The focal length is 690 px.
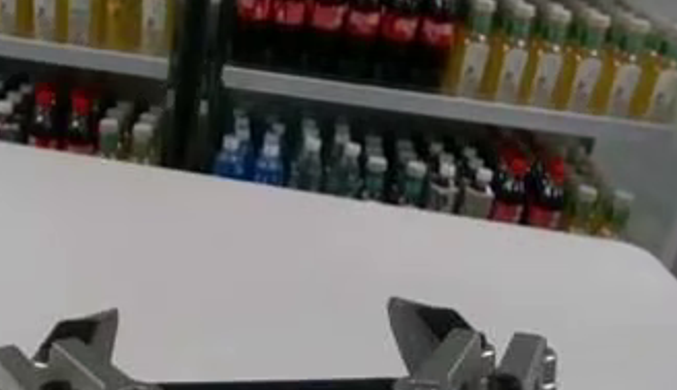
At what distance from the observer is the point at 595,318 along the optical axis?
539mm

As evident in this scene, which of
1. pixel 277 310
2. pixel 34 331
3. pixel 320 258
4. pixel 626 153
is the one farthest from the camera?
pixel 626 153

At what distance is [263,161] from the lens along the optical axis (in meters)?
1.38

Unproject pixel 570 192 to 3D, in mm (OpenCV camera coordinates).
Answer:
(471, -6, 1491)

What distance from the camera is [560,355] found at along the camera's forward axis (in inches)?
19.16

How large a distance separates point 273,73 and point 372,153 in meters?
0.28

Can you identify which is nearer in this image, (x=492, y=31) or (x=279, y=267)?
(x=279, y=267)

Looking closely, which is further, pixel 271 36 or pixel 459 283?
pixel 271 36

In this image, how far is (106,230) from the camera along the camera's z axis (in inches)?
20.15

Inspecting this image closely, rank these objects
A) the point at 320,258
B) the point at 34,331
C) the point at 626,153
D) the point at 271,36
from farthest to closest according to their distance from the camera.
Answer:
the point at 626,153, the point at 271,36, the point at 320,258, the point at 34,331

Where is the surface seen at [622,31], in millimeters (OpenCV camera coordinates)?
(526, -308, 1359)

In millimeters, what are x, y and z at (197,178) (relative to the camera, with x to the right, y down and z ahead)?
(-132, -15, 624)

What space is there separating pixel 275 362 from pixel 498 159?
1.16 metres

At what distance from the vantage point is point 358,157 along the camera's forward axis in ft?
4.61

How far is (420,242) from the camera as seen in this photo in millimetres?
602

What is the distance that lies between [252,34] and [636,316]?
0.94 m

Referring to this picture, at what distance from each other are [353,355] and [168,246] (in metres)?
0.17

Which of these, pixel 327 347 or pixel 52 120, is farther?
pixel 52 120

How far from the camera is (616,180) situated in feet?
5.47

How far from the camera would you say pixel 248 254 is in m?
0.52

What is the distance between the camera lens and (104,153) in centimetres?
136.9

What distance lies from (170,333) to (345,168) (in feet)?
3.26

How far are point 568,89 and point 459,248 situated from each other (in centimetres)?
88.7
